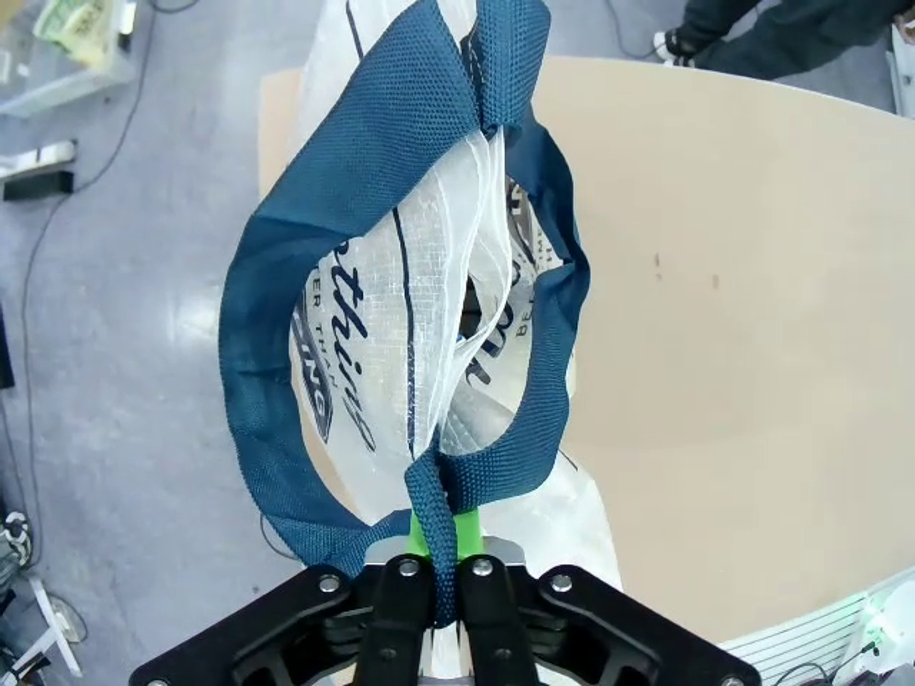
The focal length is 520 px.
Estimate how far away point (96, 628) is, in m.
1.375
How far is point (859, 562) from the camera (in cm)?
46.8
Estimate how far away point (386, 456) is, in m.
0.148
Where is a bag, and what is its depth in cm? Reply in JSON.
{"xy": [363, 246], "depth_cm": 13.7}
